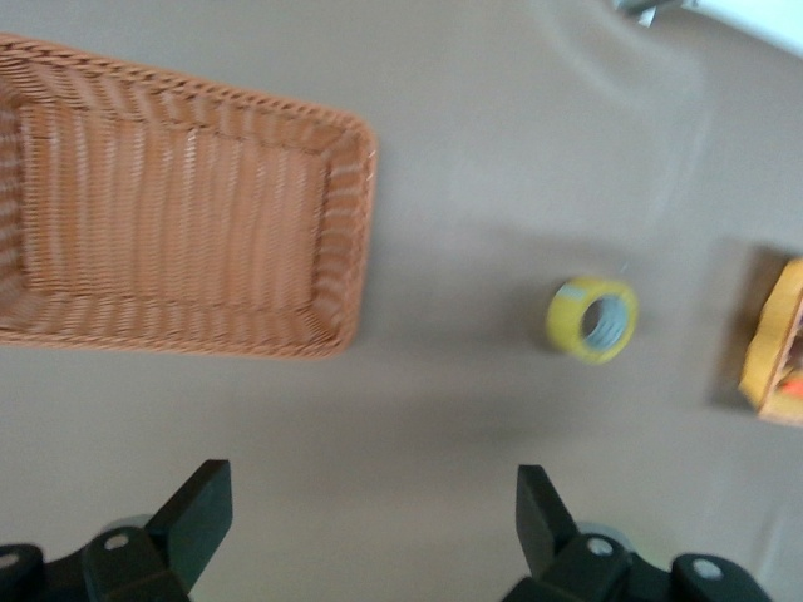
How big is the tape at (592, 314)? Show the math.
Real span ≈ 11.8 cm
Edge pixels: (554, 297), (631, 336)
Span in the image = √((631 − 554)² + (336 − 297)²) = 86 px
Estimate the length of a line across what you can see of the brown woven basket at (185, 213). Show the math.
Real span ≈ 24.6 cm
Edge pixels: (176, 350), (188, 77)
Span in the image = √((188 − 176)² + (350 − 77)²) = 273 px
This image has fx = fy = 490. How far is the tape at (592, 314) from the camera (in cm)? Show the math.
Depth = focal length × real span ÷ span in the image = 490 × 11.8 ÷ 86 = 67.2 cm
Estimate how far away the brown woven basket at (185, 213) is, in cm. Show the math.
Depth = focal length × real span ÷ span in the image = 490 × 24.6 ÷ 273 = 44.2 cm
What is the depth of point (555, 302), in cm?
65.7
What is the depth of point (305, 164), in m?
0.52
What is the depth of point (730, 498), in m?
0.90
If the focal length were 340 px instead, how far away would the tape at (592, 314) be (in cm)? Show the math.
Depth = focal length × real span ÷ span in the image = 340 × 11.8 ÷ 86 = 46.7 cm
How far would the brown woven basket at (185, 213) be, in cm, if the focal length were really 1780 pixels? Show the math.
Depth = focal length × real span ÷ span in the image = 1780 × 24.6 ÷ 273 = 160.4 cm
